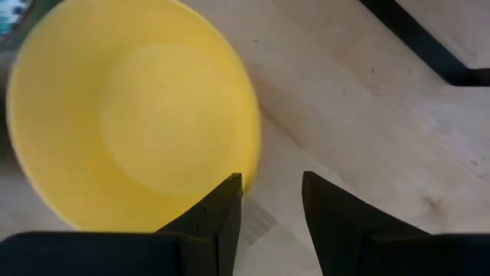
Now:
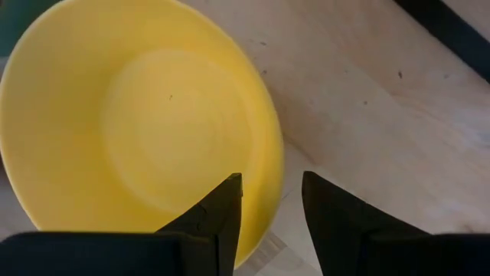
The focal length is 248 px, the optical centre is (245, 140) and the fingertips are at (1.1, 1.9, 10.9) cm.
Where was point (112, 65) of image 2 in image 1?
[111, 59]
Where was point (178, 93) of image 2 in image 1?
[169, 85]
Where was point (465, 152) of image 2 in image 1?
[427, 137]
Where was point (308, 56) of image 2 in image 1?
[295, 52]
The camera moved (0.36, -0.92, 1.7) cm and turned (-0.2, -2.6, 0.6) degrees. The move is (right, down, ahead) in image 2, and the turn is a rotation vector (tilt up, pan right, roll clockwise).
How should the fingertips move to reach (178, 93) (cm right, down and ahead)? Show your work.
Match in image 1: (169, 85)
Lens distortion: small
With the camera's turn undone = (169, 85) rotated by (0.2, 2.6, -0.6) degrees = (181, 86)
Parallax in y = 86 − 93 = -7 px, too small to triangulate
Depth by eye ≈ 13.0 cm
Right of the camera = (x − centre x) × depth ÷ focal length = (178 − 245) × 13.0 ÷ 248 = -3.5 cm
Down from the camera = (y − centre y) × depth ÷ focal length = (93 − 140) × 13.0 ÷ 248 = -2.5 cm
Offset = (right, down, depth) − fingertips = (-3.5, -2.5, 13.0) − (1.1, 1.9, 10.9) = (-4.6, -4.4, 2.1) cm
Between the fingers? no
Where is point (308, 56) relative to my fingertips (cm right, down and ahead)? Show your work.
Match in image 1: (295, 52)
Lens distortion: small
With the camera's turn undone = (295, 52) rotated by (0.2, 2.6, -0.6) degrees = (306, 50)
Parallax in y = 50 − 56 = -6 px, too small to triangulate
Depth by eye ≈ 11.9 cm
Right of the camera = (x − centre x) × depth ÷ focal length = (308 − 245) × 11.9 ÷ 248 = 3.0 cm
Down from the camera = (y − centre y) × depth ÷ focal length = (56 − 140) × 11.9 ÷ 248 = -4.0 cm
Offset = (right, down, depth) − fingertips = (3.0, -4.0, 11.9) − (1.1, 1.9, 10.9) = (1.9, -5.9, 1.0) cm
Between the fingers? no
